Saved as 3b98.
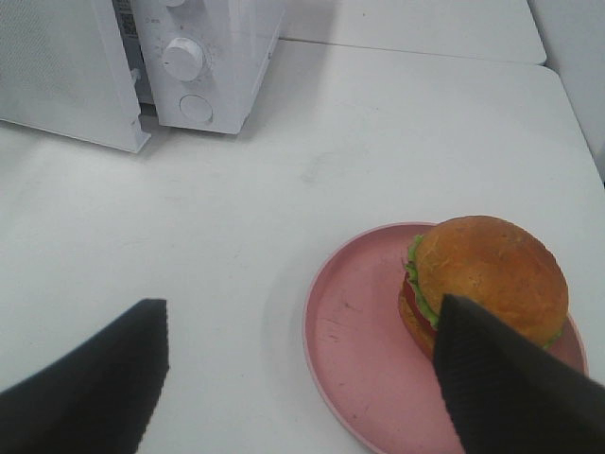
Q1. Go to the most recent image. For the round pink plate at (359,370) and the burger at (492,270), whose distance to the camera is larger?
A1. It's the round pink plate.

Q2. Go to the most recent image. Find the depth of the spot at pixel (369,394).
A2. It's about 35.6 centimeters away.

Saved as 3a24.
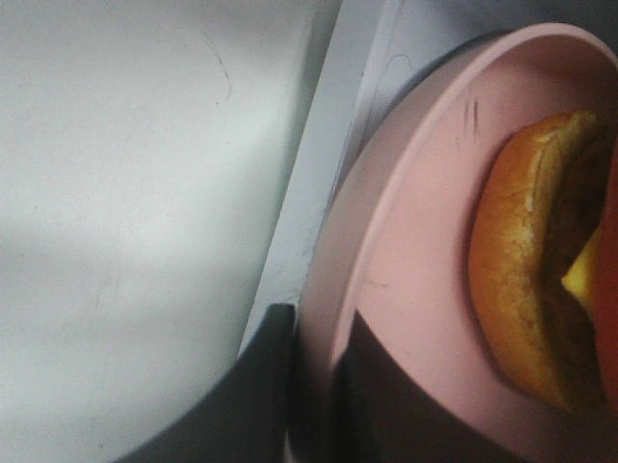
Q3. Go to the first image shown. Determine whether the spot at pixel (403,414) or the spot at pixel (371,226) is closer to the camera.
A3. The spot at pixel (403,414).

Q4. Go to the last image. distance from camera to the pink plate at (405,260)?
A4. 14.0 centimeters from the camera.

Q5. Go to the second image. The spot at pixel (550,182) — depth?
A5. Estimated at 14.2 centimeters.

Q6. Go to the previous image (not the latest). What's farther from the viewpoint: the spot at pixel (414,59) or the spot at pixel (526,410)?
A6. The spot at pixel (414,59) is further.

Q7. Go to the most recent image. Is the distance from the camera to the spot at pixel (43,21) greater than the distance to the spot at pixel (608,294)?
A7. yes

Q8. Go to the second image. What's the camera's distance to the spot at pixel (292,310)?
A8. Looks like 11.1 centimeters.

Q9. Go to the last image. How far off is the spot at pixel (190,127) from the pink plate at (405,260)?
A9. About 10.3 centimeters, straight-line.

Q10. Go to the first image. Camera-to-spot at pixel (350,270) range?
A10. I'd estimate 42.0 centimeters.

